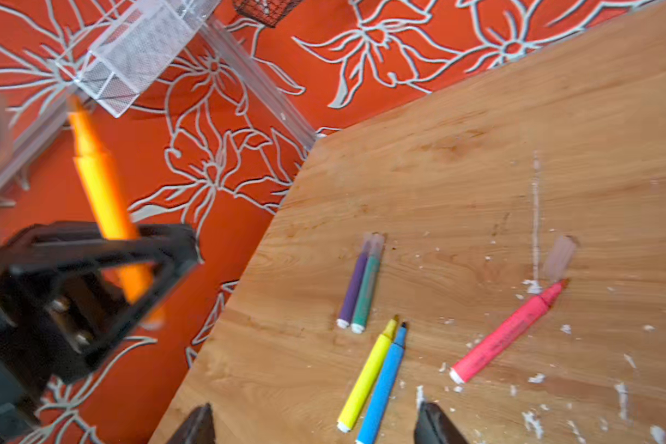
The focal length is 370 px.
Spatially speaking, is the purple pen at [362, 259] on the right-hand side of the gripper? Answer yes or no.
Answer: yes
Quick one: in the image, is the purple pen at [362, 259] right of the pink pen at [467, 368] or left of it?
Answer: left
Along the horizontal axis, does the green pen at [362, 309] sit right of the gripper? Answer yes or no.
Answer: yes
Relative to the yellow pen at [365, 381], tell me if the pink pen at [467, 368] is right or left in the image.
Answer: right
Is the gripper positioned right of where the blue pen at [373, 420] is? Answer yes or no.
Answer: no
